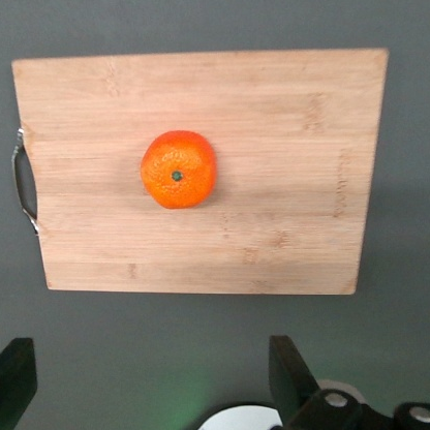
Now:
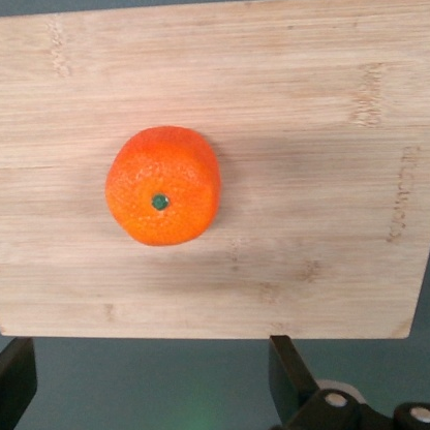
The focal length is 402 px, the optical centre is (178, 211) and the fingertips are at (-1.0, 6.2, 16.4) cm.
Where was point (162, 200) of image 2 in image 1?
[178, 174]
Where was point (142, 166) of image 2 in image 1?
[166, 152]
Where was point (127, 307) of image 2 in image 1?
[146, 266]
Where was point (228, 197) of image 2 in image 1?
[222, 182]
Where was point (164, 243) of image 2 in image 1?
[178, 206]
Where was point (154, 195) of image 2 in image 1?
[173, 171]
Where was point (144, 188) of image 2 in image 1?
[167, 166]
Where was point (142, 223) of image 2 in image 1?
[164, 190]
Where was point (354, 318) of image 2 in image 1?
[313, 277]
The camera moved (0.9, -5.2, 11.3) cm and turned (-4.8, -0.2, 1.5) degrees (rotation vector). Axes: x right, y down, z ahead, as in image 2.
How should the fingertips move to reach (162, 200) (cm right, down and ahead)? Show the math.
In image 1: (178, 174)
Lens distortion: small
Without the rotation = (178, 174) rotated by (4.8, 0.2, -1.5) degrees = (178, 140)
Disparity in y = 140 - 200 = -60 px
Pixels from centre = 140 - 211 = -71 px
Depth = (focal length * move down - pixels from centre * move ahead) / disparity = (402 * (-5.2) - (-71) * 11.3) / (-60) = (-2090.4 - (-802.3)) / (-60) = -1288.1 / (-60) = 21.5 cm
Right of the camera = (x - centre x) * depth / focal length = (162 - 178) * 21.5 / 402 = -0.9 cm
Down from the camera = (y - centre y) * depth / focal length = (200 - 211) * 21.5 / 402 = -0.6 cm
From the fingertips = (right, down, depth) - fingertips = (-0.9, -0.6, 21.5) - (-1.0, 6.2, 16.4) = (0.1, -6.8, 5.1) cm
Would closing now pinch that exact spot? no
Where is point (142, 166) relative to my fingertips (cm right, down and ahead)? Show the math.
In image 1: (166, 152)
Lens distortion: small
Without the rotation = (166, 152) rotated by (4.8, 0.2, -1.5) degrees = (165, 117)
Disparity in y = 117 - 166 = -49 px
Pixels from centre = 117 - 211 = -94 px
Depth = (focal length * move down - pixels from centre * move ahead) / disparity = (402 * (-5.2) - (-94) * 11.3) / (-49) = (-2090.4 - (-1062.2)) / (-49) = -1028.2 / (-49) = 21.0 cm
Right of the camera = (x - centre x) * depth / focal length = (142 - 178) * 21.0 / 402 = -1.9 cm
Down from the camera = (y - centre y) * depth / focal length = (166 - 211) * 21.0 / 402 = -2.4 cm
From the fingertips = (right, down, depth) - fingertips = (-1.9, -2.4, 21.0) - (-1.0, 6.2, 16.4) = (-0.9, -8.6, 4.6) cm
Would closing now pinch that exact spot? no
